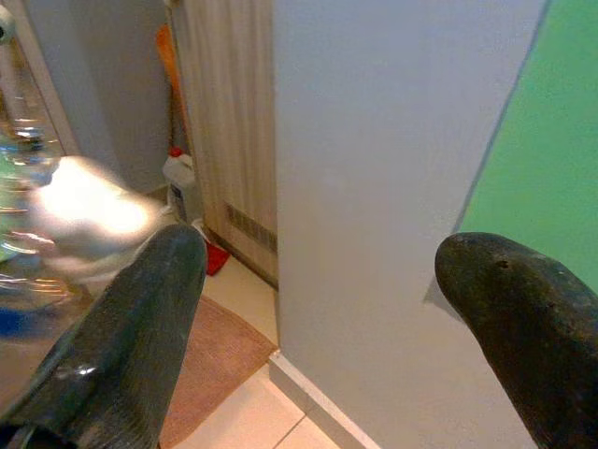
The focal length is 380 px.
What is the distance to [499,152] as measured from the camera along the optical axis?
0.30 metres

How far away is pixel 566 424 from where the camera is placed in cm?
6.2

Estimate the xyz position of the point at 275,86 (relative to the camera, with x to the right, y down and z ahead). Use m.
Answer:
(-0.027, -0.172, 0.484)

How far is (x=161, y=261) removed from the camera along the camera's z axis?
0.250ft

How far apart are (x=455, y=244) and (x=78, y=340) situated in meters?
0.08

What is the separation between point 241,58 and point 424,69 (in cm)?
49.6

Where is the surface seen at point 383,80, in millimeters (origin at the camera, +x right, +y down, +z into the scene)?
(84, -134, 362)

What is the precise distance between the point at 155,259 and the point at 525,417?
0.08 metres

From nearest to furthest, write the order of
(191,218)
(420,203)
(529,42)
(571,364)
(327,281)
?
(571,364), (529,42), (420,203), (327,281), (191,218)

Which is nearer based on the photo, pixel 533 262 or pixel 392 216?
pixel 533 262

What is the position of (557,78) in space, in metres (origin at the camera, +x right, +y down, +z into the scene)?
(0.175, -0.095, 0.250)

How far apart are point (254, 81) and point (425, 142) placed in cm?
47.4

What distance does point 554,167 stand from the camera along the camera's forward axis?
272 mm

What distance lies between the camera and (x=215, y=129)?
2.926 feet

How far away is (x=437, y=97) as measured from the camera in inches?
12.91

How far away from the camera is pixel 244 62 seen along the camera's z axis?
0.73 m

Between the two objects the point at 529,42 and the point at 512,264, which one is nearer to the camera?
the point at 512,264

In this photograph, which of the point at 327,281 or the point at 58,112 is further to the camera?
the point at 58,112

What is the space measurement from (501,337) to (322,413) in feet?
2.65

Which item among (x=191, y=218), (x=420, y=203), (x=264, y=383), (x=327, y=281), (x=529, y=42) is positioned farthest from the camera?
(x=191, y=218)

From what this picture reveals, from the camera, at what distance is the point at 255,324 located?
39.06 inches

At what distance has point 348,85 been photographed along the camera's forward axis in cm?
39.6

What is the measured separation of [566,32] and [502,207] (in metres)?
0.13
